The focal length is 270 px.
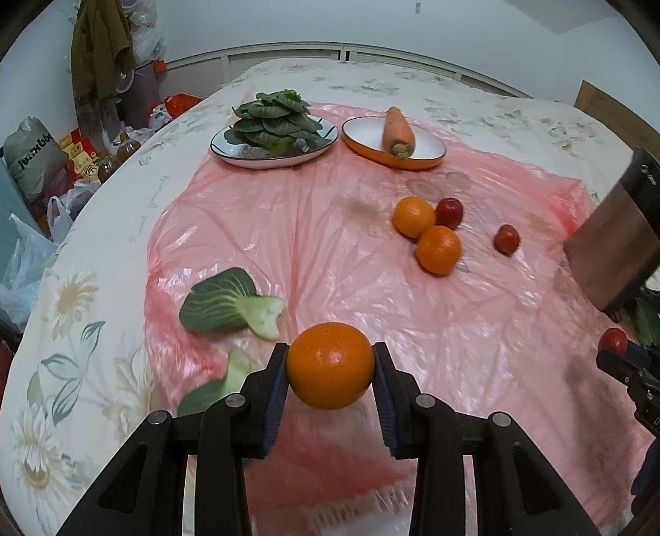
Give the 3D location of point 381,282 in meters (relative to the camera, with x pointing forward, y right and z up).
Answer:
(0.218, 0.043, -0.011)

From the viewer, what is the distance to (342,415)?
0.15 meters

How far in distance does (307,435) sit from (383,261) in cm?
15.5

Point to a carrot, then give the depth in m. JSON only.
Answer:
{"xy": [397, 130], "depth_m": 0.334}

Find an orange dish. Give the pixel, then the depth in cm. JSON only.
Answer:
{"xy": [413, 164], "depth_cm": 34.1}

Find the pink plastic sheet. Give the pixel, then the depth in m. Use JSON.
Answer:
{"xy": [327, 250], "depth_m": 0.231}

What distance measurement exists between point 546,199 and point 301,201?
432 mm

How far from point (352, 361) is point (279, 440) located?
93mm

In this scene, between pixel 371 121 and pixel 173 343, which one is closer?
pixel 173 343

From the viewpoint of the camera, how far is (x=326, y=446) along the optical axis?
5.49 inches

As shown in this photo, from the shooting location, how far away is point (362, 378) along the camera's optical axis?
3.79 inches

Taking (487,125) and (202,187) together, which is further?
(487,125)

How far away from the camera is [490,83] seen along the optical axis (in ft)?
4.38

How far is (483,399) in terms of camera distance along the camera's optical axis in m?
0.16

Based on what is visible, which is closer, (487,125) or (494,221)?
(494,221)

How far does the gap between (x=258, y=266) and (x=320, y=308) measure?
0.06 metres

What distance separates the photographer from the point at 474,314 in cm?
20.6

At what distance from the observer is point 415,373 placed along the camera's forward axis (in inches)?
6.75

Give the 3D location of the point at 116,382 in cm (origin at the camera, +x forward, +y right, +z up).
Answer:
(14.3, -16.8, -8.7)

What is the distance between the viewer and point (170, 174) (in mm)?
317
